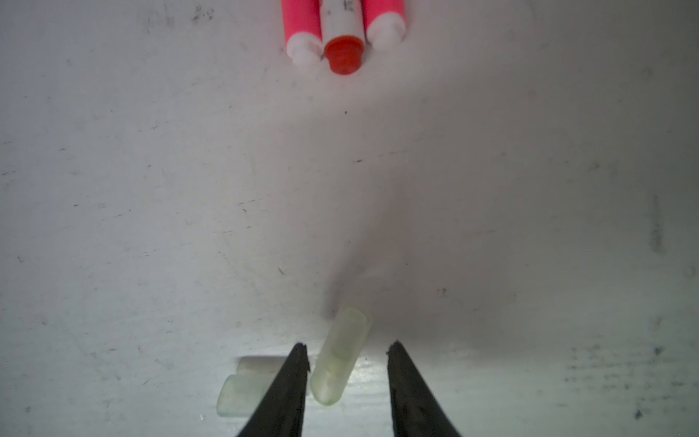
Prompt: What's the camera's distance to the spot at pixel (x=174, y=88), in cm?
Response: 11.5 centimetres.

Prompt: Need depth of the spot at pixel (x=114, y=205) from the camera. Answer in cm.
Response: 12.1 centimetres.

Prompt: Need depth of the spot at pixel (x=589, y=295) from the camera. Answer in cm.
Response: I'd say 9.8 centimetres.

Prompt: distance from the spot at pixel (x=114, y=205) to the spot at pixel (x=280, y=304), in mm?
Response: I'd say 95 millimetres.

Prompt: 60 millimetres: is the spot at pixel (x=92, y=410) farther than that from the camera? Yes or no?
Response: yes

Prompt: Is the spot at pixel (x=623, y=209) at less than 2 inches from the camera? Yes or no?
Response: no

